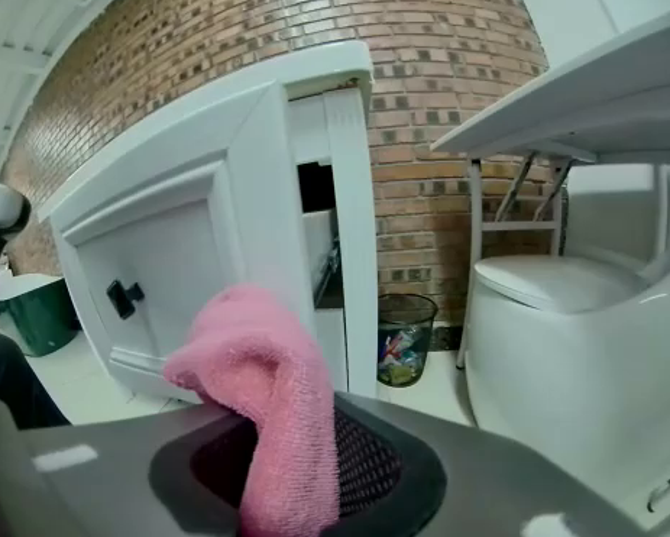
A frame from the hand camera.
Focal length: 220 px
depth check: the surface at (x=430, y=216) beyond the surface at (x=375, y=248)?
yes
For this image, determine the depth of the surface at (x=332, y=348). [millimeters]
Around 372 millimetres.
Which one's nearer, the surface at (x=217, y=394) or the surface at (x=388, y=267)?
The surface at (x=217, y=394) is nearer.
